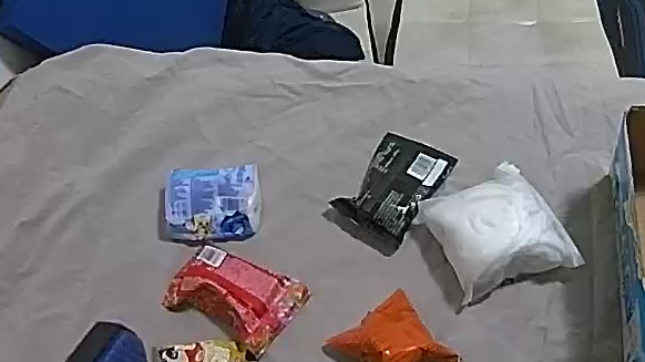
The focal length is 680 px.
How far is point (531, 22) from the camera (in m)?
1.320
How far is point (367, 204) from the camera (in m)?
0.678
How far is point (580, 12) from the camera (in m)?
1.335
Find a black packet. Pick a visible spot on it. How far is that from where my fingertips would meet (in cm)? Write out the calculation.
Where the fingertips would meet: at (416, 306), depth ≈ 13.1 cm
Black packet: at (402, 173), depth ≈ 70.7 cm
Ahead = object depth - fingertip depth = 70.7 - 13.1 = 57.6 cm
Right of the fingertips ≈ -1.5 cm
Down from the fingertips ≈ 1.1 cm
Total distance = √(ahead² + right² + down²) = √(57.6² + (-1.5)² + 1.1²) = 57.6 cm
